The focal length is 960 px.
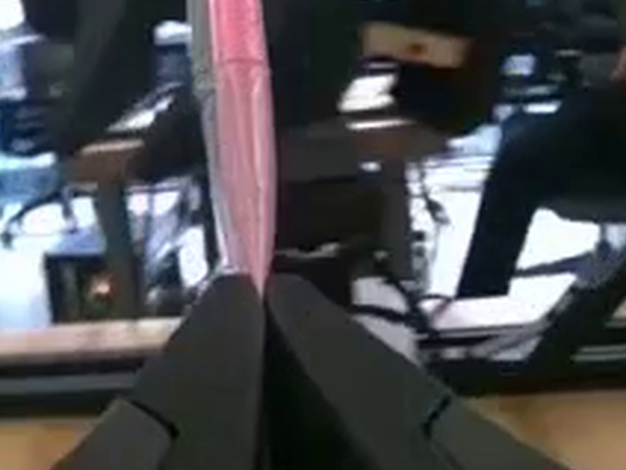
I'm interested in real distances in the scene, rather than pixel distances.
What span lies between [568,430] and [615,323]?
5.15 inches

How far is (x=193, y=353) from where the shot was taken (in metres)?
0.083

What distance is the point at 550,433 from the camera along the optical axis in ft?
1.913

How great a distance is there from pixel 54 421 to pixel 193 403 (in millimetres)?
597

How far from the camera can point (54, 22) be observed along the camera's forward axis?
0.323 m

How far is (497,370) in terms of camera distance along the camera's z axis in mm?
634

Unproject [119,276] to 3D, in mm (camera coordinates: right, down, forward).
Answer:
(-414, 87, 2003)

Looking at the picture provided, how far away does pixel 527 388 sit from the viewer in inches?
25.07

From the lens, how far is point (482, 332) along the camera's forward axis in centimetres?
68.0

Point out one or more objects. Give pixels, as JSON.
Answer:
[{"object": "person", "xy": [612, 63]}]

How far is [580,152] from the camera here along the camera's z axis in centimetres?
269.9

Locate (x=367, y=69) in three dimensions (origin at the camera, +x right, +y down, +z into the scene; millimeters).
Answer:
(16, -52, 304)

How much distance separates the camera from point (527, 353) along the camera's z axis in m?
0.636
